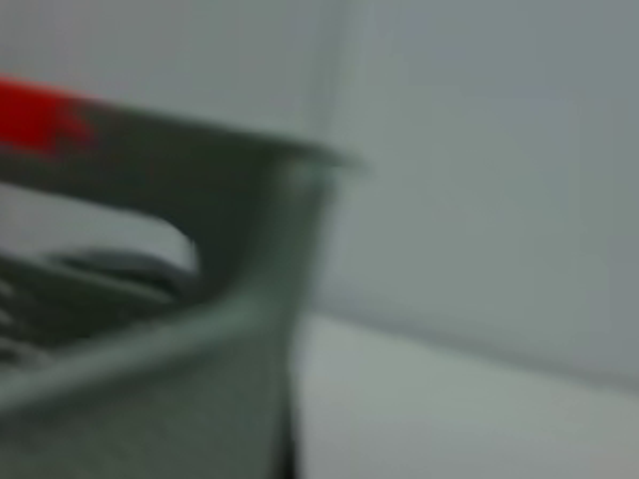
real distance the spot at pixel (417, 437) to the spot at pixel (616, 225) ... 247mm
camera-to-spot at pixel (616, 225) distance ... 887mm
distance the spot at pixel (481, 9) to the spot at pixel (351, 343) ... 251mm
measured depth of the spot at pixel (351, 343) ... 912mm
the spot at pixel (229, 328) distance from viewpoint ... 312mm
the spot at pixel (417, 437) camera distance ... 730mm
